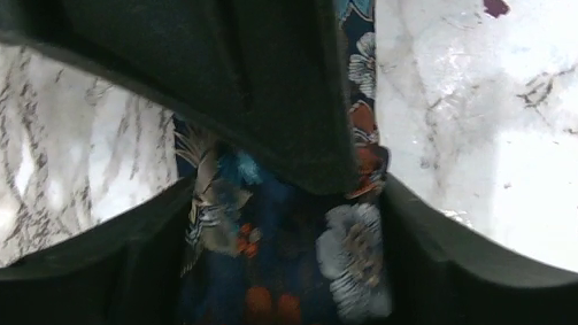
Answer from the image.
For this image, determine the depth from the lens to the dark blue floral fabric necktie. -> about 10.5 centimeters
